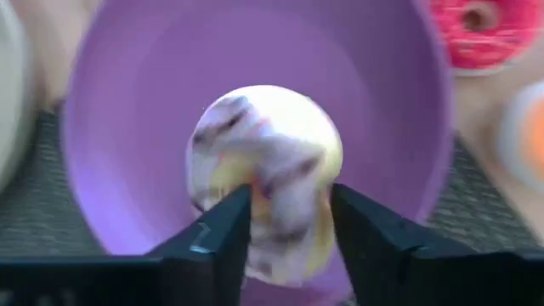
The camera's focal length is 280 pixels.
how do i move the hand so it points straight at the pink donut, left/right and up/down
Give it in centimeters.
Right by 8.8 cm; up by 6.5 cm.
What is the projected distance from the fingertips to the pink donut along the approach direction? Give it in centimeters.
4.0 cm.
